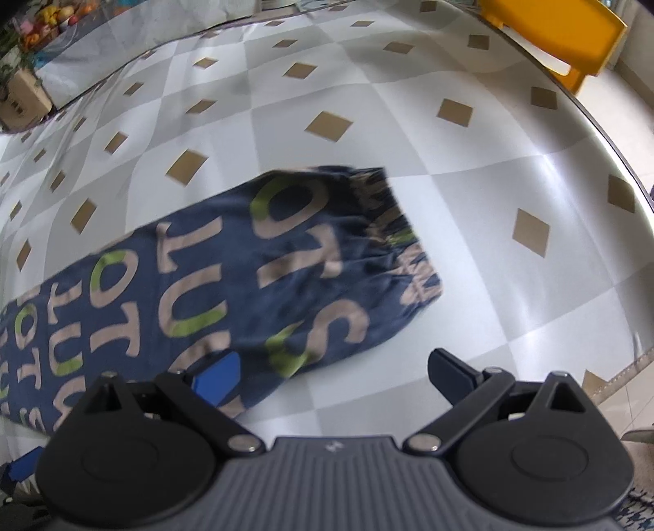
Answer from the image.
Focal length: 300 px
[INFO] the spot at (570, 335) distance from viewpoint: 23 centimetres.
[INFO] the spot at (560, 131) to the spot at (311, 91) straight line: 36 centimetres.
[INFO] the spot at (438, 74) observed depth: 37 centimetres.
[INFO] the spot at (113, 177)-the spot at (482, 57) closer to camera: The spot at (113, 177).
